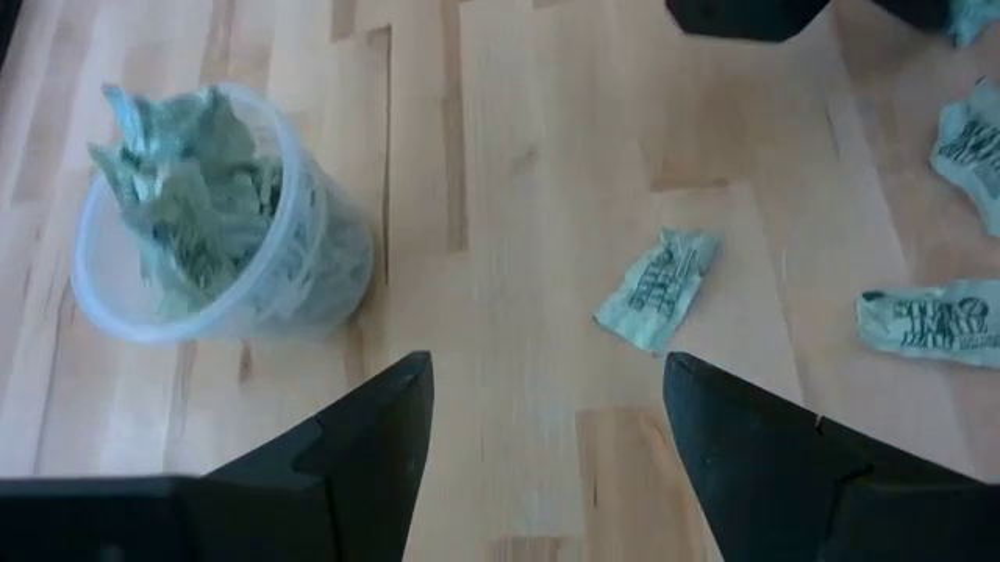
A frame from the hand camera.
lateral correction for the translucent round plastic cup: Left
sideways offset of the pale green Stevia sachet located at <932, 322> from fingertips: Right: 0.14 m
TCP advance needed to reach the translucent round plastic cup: 0.09 m
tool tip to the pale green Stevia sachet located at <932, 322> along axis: 0.07 m
